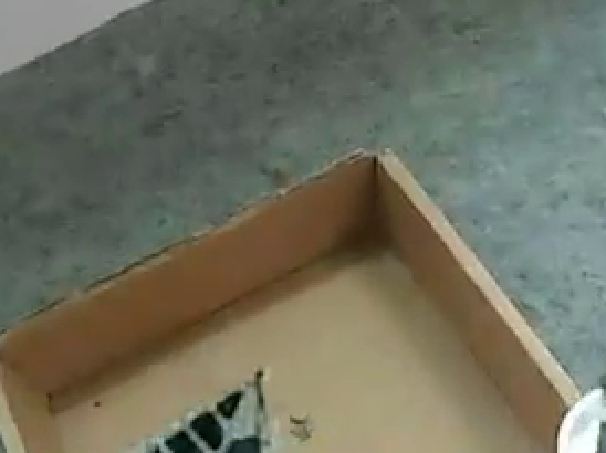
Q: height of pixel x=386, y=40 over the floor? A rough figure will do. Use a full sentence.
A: Measured up from the floor, pixel x=386, y=40 is at 0.00 m.
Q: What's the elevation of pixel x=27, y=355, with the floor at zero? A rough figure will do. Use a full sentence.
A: Pixel x=27, y=355 is 0.02 m above the floor.
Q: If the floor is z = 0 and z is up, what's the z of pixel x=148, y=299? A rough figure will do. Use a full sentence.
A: Pixel x=148, y=299 is 0.02 m above the floor.
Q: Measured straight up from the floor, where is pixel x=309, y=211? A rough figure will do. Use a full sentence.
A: Relative to the floor, the height of pixel x=309, y=211 is 0.02 m.
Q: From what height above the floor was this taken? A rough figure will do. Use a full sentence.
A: The lens's height over the floor is 0.29 m.
